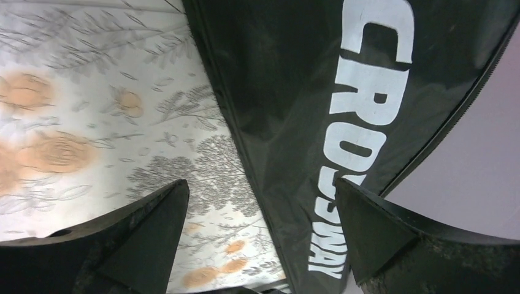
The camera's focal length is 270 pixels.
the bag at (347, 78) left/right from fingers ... right by 5 cm
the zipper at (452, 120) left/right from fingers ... right by 16 cm
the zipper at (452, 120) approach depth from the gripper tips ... 8 cm
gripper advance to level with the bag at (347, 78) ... 6 cm
